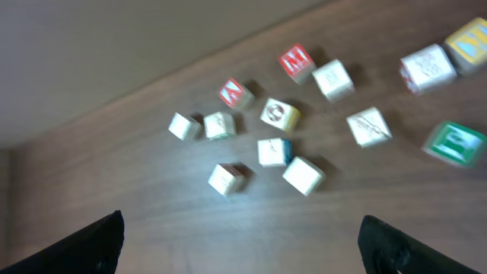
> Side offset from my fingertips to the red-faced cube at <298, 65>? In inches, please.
right 2.6 in
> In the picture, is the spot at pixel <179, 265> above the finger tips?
no
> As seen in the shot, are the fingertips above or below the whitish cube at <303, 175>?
below
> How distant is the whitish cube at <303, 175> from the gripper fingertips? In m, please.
0.192 m
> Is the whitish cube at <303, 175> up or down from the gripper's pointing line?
down
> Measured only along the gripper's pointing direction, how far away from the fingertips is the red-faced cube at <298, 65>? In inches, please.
8.9 in
